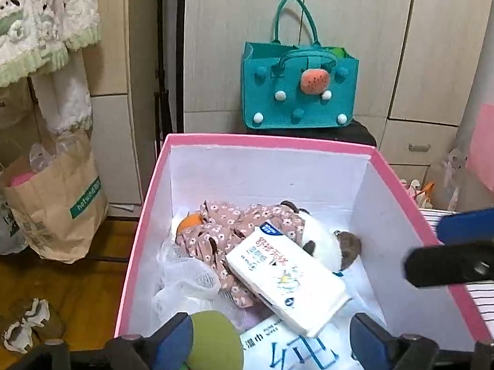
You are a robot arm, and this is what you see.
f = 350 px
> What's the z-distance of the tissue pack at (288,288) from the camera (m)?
about 0.228 meters
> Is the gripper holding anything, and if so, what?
It doesn't appear to be holding anything, though a round olive-green object is visible between the dark parts at the bottom edge.
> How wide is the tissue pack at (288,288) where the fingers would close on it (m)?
about 0.044 meters
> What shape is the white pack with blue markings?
It is roughly rectangular, like a soft block.
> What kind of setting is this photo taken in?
It is an indoor room with a wooden floor and pale cabinets along the wall.
